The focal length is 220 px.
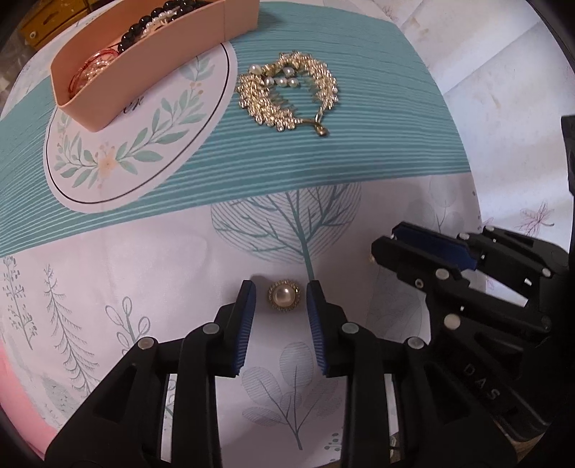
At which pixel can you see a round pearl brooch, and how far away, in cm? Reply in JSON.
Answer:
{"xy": [283, 296], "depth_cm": 13.1}

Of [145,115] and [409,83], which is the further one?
[409,83]

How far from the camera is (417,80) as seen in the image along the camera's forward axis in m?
0.17

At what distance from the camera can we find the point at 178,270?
4.85 inches

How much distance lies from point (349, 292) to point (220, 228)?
93 mm

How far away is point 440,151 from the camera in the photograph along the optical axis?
6.46 inches

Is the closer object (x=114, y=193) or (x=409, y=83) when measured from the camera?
(x=114, y=193)

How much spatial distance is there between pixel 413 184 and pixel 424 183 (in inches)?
0.59

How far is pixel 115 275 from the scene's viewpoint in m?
0.12

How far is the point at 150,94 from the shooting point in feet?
0.42

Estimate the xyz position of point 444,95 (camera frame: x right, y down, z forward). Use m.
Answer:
(0.288, -0.231, 0.259)

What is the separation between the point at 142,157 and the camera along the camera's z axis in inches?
4.89

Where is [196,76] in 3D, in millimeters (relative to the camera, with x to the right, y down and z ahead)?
(-66, -116, 134)

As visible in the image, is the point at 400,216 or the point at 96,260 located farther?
the point at 400,216

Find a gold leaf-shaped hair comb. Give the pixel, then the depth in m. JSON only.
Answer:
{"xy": [287, 95], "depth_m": 0.142}

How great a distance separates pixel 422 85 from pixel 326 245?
214 millimetres

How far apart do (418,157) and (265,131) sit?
5.12 inches

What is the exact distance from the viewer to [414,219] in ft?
0.50

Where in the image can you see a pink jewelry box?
(143, 58)

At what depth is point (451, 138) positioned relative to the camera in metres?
0.17
